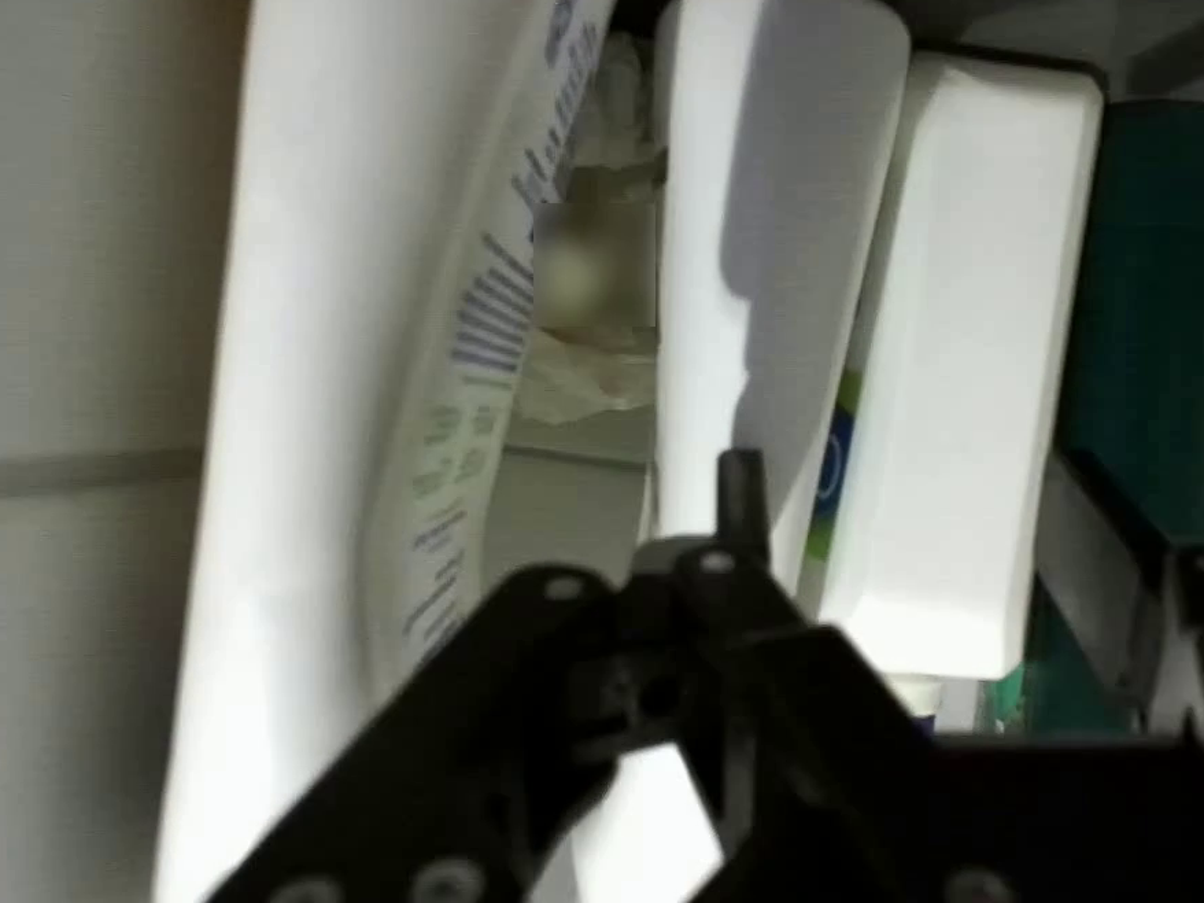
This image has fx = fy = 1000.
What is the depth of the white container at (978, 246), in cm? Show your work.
Real size ~ 13.1 cm
Edges: (912, 673), (1002, 64)
Size in pixels = sqrt((1002 - 912)**2 + (673 - 64)**2) = 616 px
Depth = focal length * real size / size in pixels = 1000 * 13.1 / 616 = 21.3 cm
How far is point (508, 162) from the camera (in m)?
0.147
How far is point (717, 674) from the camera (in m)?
0.105
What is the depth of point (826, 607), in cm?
21.6
